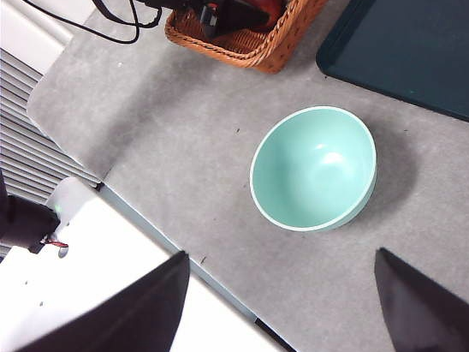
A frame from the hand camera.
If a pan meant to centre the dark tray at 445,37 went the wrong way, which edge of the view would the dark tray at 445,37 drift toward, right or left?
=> right
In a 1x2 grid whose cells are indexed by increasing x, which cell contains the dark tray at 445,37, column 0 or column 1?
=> column 1
